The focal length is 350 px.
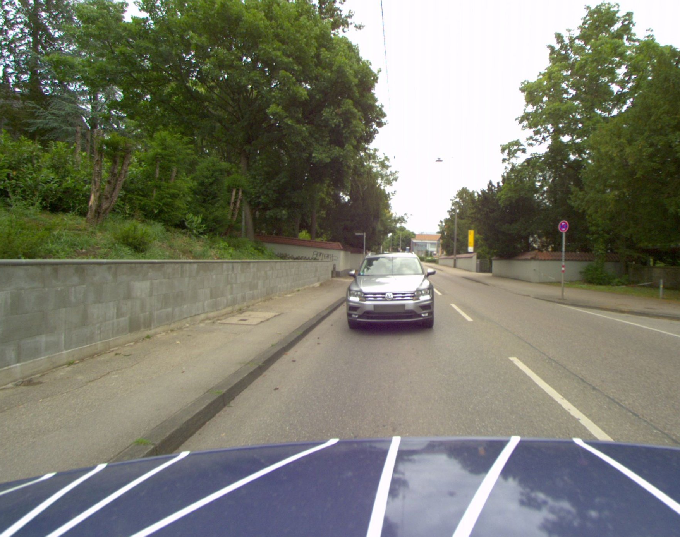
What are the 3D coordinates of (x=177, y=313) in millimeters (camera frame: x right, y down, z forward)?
(-2786, 783, 6859)

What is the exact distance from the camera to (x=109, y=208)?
8693 mm

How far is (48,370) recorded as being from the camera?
458 centimetres

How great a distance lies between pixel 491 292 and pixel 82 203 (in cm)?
1486

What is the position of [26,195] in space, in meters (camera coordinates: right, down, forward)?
(-6.19, -1.49, 8.27)

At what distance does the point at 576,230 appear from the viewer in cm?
2191

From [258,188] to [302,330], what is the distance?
11.7 meters

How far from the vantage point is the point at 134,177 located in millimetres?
10849

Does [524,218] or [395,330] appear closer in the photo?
[395,330]

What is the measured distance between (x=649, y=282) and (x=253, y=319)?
22.0m

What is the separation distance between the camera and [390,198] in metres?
35.6

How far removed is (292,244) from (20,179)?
15515mm

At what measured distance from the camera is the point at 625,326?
783 centimetres

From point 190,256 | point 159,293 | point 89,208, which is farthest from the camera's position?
point 190,256

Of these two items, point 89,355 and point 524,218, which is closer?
point 89,355

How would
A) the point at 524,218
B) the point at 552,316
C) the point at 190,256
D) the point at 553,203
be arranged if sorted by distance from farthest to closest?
the point at 553,203, the point at 524,218, the point at 190,256, the point at 552,316

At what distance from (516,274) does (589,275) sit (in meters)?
4.92

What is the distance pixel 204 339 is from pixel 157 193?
5.77 metres

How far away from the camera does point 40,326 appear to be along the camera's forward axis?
4.48 meters

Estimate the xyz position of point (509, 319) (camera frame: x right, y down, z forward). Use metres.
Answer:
(4.38, 1.31, 8.49)

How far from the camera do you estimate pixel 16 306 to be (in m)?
4.23

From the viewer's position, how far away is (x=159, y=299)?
6.39 metres

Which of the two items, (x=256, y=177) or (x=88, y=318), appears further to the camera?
(x=256, y=177)
